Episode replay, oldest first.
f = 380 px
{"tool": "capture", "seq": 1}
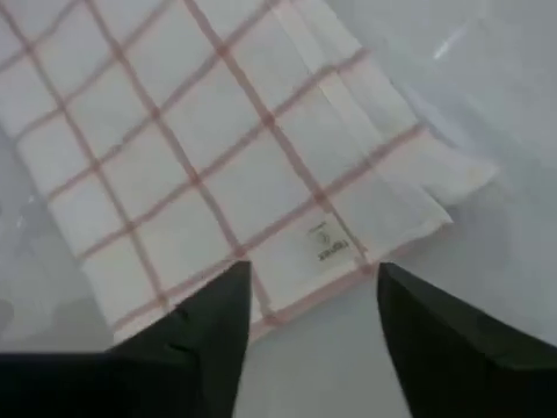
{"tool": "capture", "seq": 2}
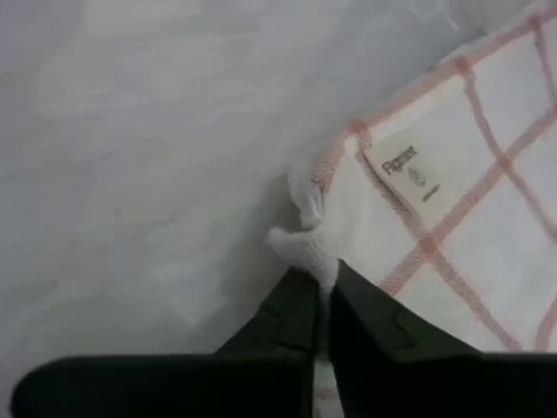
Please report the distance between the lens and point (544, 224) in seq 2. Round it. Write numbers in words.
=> seventeen centimetres
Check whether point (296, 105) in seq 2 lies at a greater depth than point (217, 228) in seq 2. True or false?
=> true
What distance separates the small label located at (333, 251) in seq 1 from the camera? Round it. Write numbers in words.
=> twenty-four centimetres
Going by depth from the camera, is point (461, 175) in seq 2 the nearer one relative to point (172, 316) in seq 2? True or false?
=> false
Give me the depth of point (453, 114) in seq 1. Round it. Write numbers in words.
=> twenty-two centimetres
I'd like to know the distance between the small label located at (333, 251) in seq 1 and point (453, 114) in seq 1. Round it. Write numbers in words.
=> eleven centimetres
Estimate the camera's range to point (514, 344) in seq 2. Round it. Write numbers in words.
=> fourteen centimetres
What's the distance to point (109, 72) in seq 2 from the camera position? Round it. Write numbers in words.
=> thirteen centimetres
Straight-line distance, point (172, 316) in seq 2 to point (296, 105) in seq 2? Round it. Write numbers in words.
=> ten centimetres
